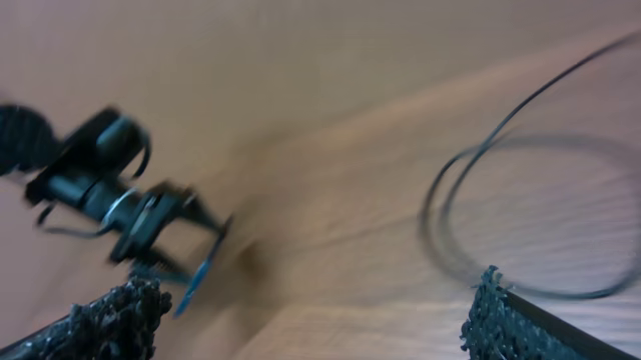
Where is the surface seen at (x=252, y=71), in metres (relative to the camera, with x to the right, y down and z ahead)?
(-0.122, -0.202, 0.611)

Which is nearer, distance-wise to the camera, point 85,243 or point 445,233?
point 445,233

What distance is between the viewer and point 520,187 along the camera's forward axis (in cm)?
35.3

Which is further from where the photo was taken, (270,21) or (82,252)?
(82,252)

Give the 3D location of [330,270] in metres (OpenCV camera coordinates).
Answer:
(0.016, 0.117, 0.415)

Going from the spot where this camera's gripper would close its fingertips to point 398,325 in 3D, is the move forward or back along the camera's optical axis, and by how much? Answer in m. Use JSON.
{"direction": "forward", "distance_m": 0.232}

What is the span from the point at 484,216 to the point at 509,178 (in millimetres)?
57

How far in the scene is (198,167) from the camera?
2.768 feet

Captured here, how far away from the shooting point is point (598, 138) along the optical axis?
341 mm

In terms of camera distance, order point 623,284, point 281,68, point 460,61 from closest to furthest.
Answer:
point 623,284, point 460,61, point 281,68

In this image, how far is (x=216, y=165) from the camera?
79.3cm

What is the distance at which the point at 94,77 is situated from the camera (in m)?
0.70

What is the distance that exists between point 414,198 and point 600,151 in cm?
19.6

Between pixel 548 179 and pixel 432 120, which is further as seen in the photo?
pixel 432 120

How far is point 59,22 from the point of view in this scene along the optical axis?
1.993ft

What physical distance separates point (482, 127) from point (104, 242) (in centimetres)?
92.1

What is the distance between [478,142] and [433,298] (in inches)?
8.44

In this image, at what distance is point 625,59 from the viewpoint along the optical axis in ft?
1.27

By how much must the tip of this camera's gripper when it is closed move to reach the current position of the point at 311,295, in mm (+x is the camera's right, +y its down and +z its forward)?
(-7, 111, 310)

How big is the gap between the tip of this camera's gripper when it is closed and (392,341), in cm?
26.9

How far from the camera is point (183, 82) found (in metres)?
0.66

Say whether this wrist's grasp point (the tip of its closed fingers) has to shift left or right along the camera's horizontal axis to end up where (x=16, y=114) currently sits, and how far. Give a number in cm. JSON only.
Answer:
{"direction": "left", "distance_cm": 29.5}

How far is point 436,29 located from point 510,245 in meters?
0.34

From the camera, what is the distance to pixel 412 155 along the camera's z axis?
0.47 meters

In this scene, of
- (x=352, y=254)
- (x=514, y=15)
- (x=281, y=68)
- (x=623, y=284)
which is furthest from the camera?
(x=281, y=68)

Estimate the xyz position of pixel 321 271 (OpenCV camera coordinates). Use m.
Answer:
(0.004, 0.121, 0.422)

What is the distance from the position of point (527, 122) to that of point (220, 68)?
0.52 m
